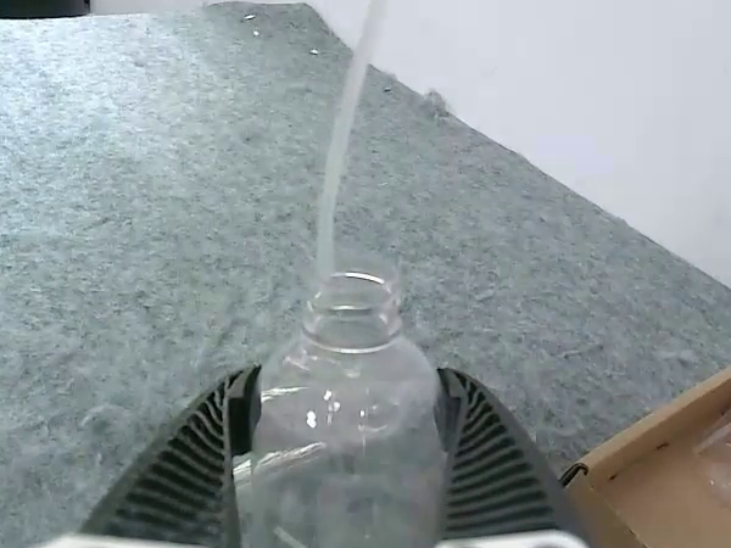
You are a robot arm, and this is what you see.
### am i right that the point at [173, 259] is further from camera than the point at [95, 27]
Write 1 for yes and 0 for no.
0

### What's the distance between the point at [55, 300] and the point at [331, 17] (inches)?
Approximately 16.6 inches.

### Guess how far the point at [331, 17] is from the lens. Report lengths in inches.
I'd say 22.0 inches.

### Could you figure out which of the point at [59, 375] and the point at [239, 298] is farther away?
The point at [239, 298] is farther.

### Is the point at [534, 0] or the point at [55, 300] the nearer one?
Closer: the point at [55, 300]

